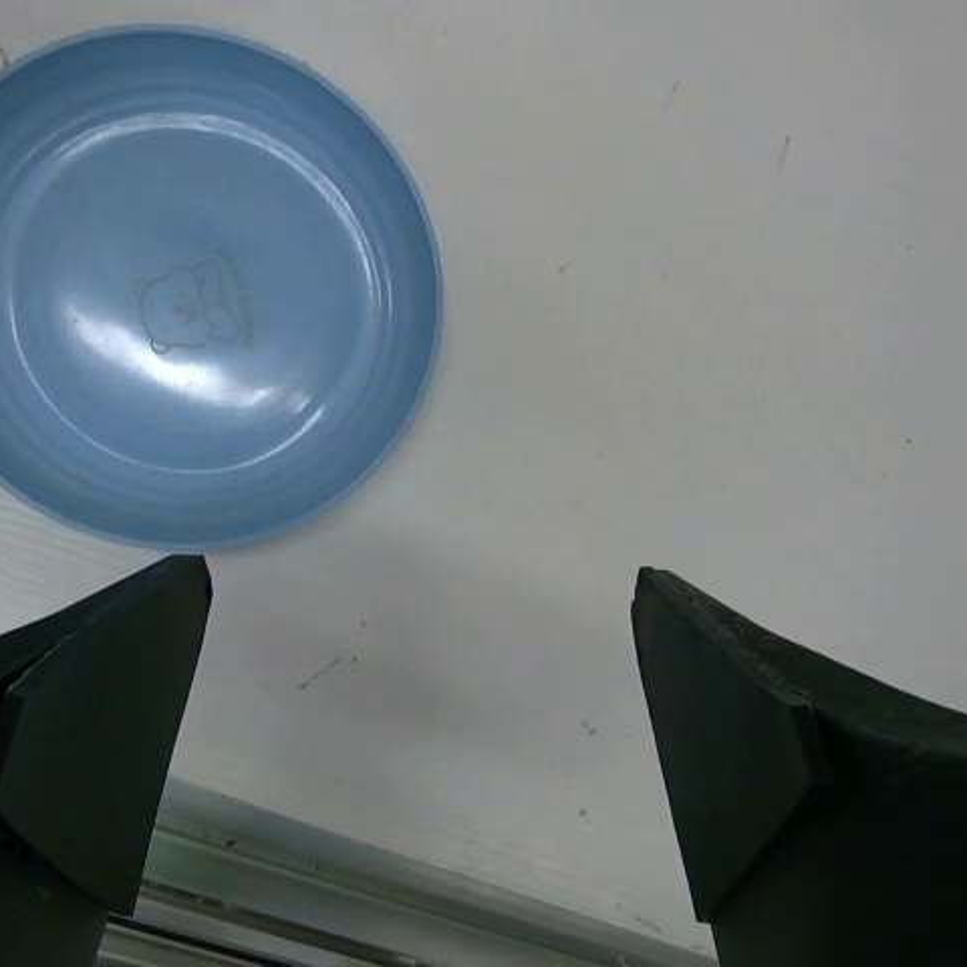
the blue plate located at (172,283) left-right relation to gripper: Left
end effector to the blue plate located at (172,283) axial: 18 cm
